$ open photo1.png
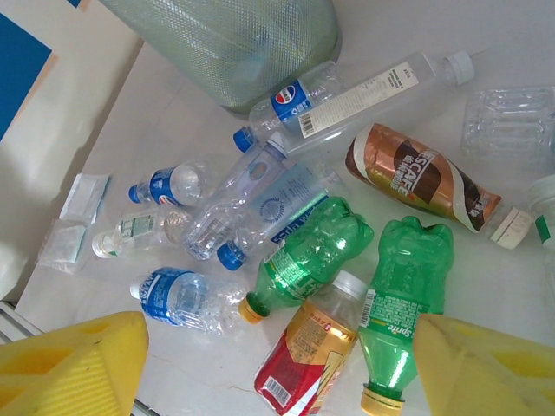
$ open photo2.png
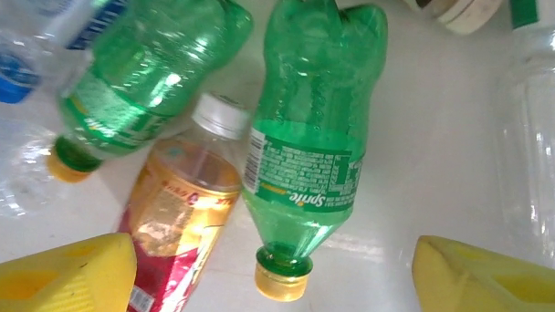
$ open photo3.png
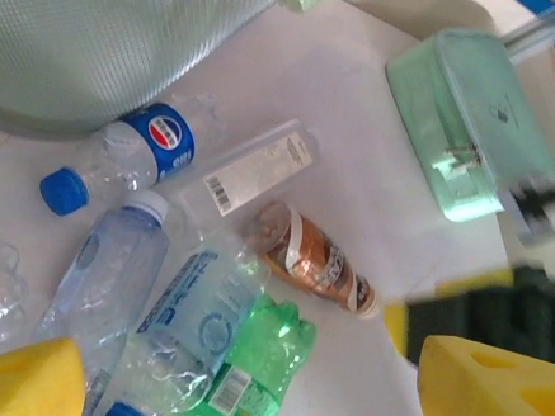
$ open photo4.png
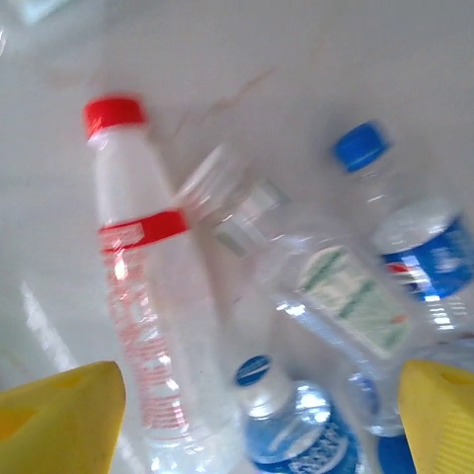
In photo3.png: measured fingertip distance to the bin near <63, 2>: 0.197 m
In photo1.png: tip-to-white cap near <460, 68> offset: 0.179 m to the right, 0.046 m up, 0.295 m forward
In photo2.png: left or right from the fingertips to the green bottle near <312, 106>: Right
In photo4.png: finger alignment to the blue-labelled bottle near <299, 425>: 0.024 m to the right, 0.120 m down
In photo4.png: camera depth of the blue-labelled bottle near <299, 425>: 0.220 m
